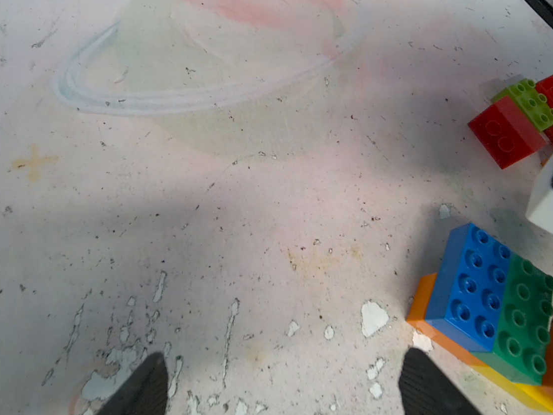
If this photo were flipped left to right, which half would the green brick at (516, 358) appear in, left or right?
Left
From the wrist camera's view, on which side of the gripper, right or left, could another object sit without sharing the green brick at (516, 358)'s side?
Left
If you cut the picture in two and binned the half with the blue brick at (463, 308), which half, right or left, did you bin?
Right
